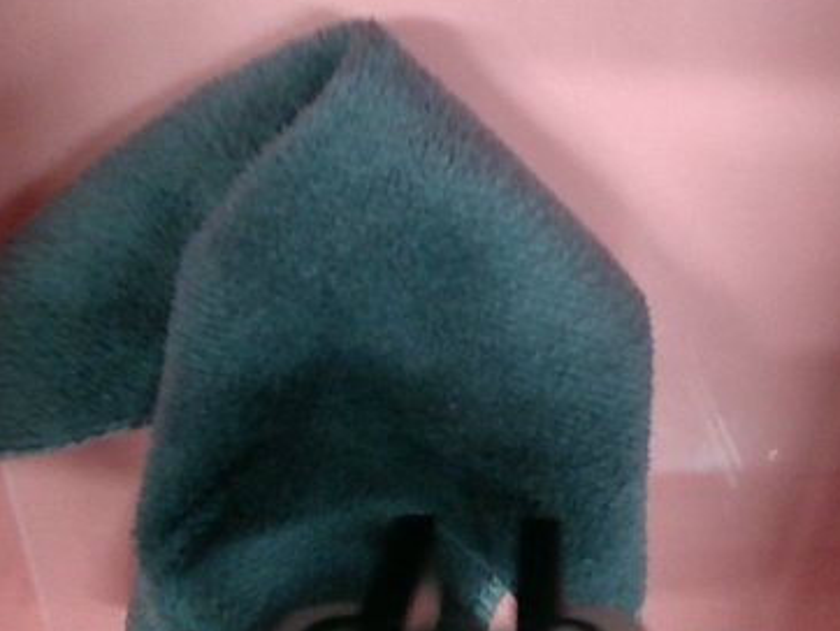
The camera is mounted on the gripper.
the cloth near (x=377, y=314) left-right offset from the gripper axis (millimeters) ... 16 left
distance camera to the cloth near (x=377, y=314) (millimeters) ... 149
Hand cam up/down from the gripper axis for the cloth near (x=377, y=314) ... up
